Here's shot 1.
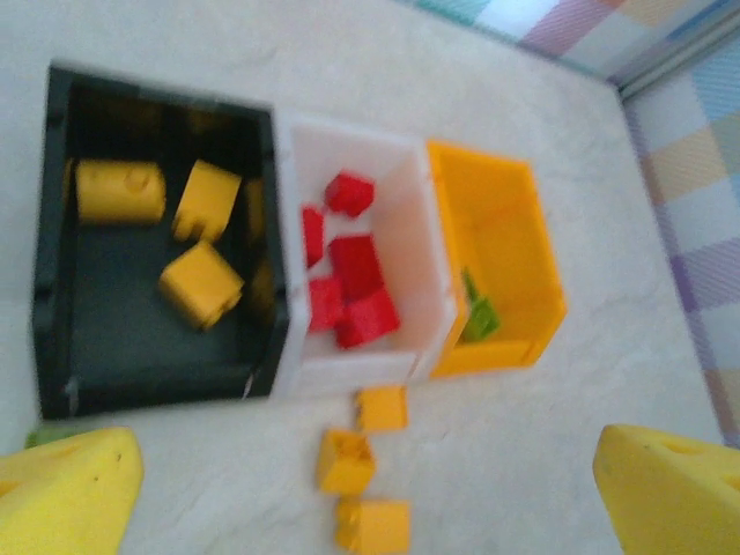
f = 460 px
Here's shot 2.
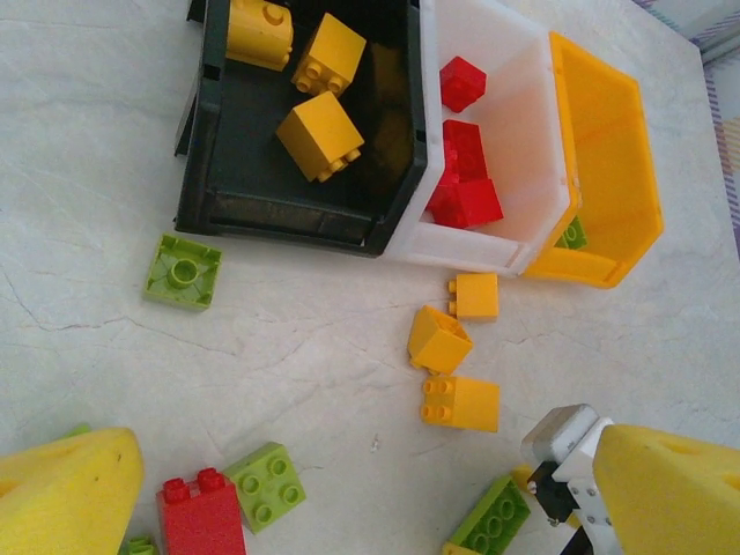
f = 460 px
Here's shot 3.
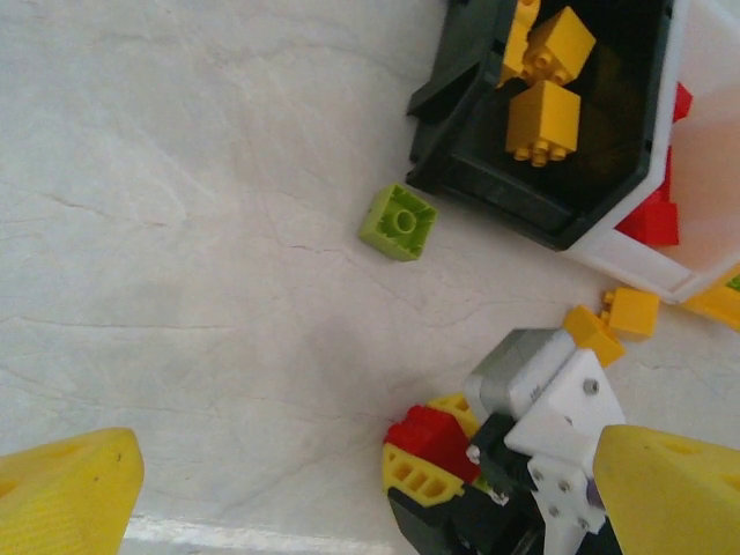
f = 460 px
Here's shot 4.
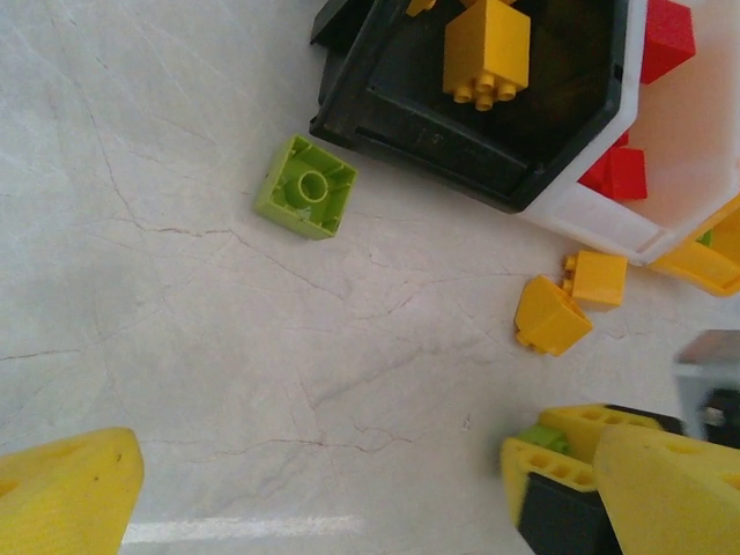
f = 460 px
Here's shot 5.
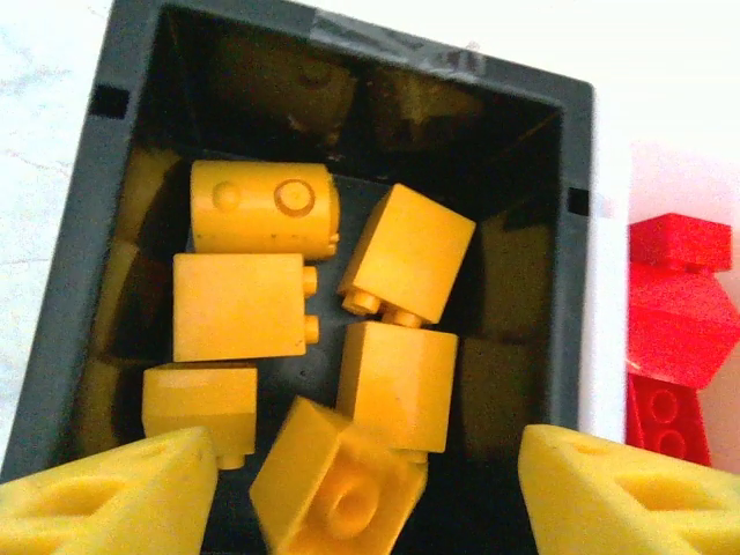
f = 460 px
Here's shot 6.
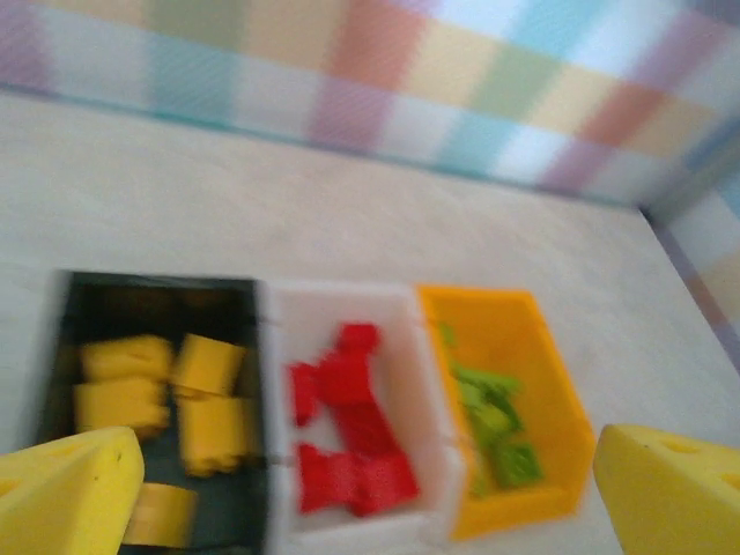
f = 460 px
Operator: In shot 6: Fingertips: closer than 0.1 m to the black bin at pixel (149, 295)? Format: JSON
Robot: {"estimate": false}
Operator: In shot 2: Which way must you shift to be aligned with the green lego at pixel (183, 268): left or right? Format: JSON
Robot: {"estimate": "left"}
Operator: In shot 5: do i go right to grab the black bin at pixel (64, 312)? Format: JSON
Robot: {"estimate": false}
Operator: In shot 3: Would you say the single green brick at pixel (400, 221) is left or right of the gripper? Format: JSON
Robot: {"estimate": "right"}
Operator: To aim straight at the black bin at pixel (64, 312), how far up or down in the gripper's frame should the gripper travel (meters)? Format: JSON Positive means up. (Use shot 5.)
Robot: {"up_m": 0.025}
